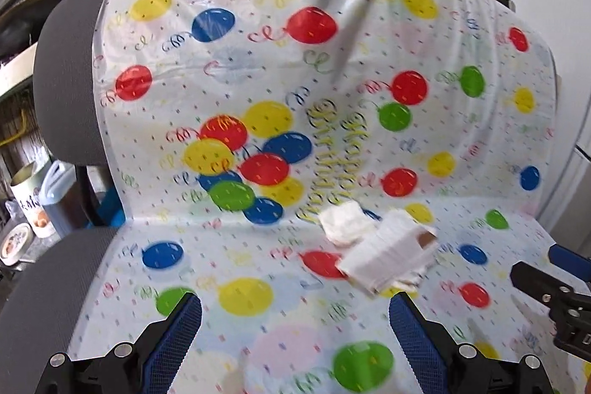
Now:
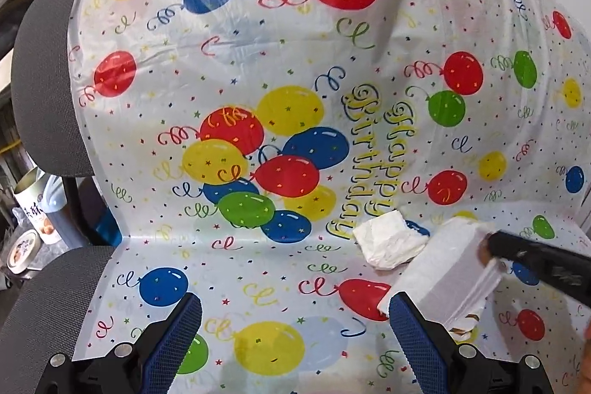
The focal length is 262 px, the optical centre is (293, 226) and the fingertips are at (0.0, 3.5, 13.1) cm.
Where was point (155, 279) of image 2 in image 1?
[155, 250]
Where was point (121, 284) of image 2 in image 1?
[126, 254]
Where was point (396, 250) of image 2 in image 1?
[351, 230]
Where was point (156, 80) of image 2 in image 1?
[167, 91]
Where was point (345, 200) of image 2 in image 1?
[310, 190]
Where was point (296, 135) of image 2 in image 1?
[272, 138]
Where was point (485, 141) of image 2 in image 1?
[432, 143]
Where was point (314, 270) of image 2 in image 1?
[283, 243]
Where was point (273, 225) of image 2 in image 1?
[253, 209]
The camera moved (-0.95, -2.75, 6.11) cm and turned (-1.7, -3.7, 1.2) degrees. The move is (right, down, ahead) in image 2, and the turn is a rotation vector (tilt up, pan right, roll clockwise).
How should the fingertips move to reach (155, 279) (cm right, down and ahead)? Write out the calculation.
In image 1: (155, 250)
Lens distortion: too large to triangulate
Depth by eye ~ 21.5 cm
Right of the camera ~ -12.9 cm
Down from the camera ~ 5.0 cm
From the fingertips = (right, down, depth) - fingertips = (-12.9, 5.0, 21.5) - (0.0, 3.5, 13.1) = (-12.9, 1.5, 8.4) cm
Would closing now pinch that exact spot? no
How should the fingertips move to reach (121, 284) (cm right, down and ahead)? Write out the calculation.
In image 1: (126, 254)
Lens distortion: too large to triangulate
Depth by eye ~ 20.8 cm
Right of the camera ~ -16.6 cm
Down from the camera ~ 5.6 cm
From the fingertips = (right, down, depth) - fingertips = (-16.6, 5.6, 20.8) - (0.0, 3.5, 13.1) = (-16.6, 2.1, 7.7) cm
Would closing now pinch that exact spot? no
